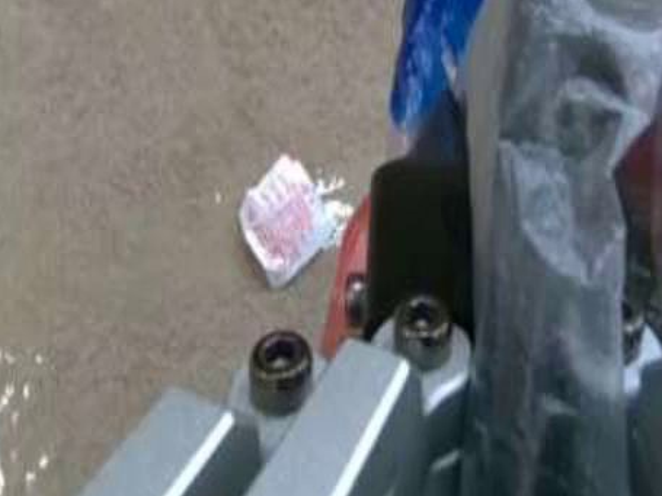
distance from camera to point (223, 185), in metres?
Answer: Close to 0.437m.
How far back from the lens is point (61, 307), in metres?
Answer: Estimated at 0.402m.
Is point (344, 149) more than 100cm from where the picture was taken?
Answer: Nope
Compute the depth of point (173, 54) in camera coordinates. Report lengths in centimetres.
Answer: Around 45.0cm.
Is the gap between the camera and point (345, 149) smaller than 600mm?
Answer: Yep
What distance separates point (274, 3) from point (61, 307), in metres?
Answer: That's roughly 0.193m.
